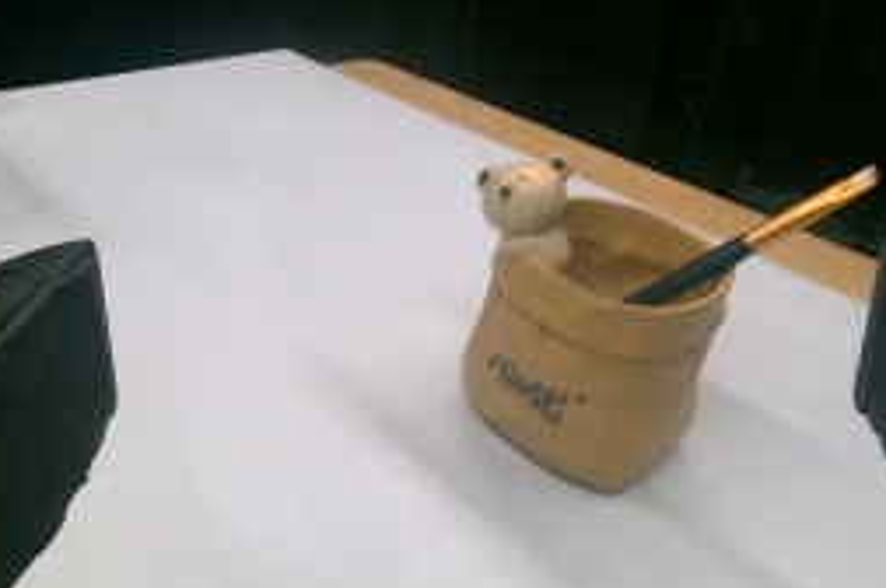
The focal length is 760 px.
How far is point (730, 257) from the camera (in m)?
0.242
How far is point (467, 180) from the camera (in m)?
0.496
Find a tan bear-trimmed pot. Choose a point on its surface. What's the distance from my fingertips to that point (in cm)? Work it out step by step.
Where the fingertips would meet: pixel (472, 257), depth ≈ 11.2 cm
Tan bear-trimmed pot: pixel (579, 362), depth ≈ 24.3 cm
Ahead = object depth − fingertip depth = 24.3 − 11.2 = 13.1 cm
Right of the fingertips ≈ 4.5 cm
Down from the fingertips ≈ 4.1 cm
Distance = √(ahead² + right² + down²) = √(13.1² + 4.5² + 4.1²) = 14.4 cm
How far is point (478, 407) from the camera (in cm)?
28.7
